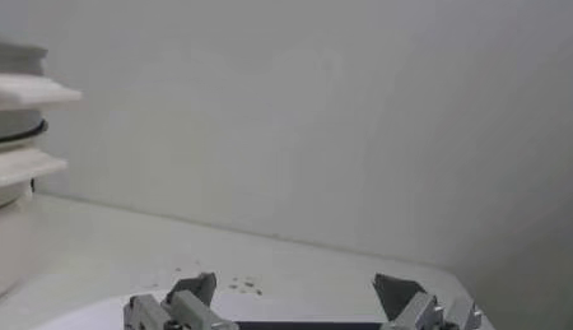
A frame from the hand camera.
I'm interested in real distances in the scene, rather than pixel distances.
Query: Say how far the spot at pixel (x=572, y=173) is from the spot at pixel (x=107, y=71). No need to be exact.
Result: 66 centimetres.
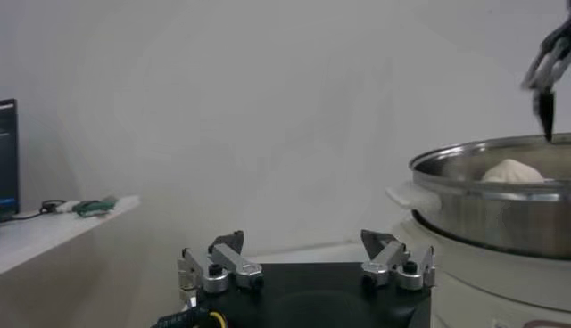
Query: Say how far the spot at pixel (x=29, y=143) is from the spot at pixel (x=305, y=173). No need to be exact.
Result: 69 centimetres.
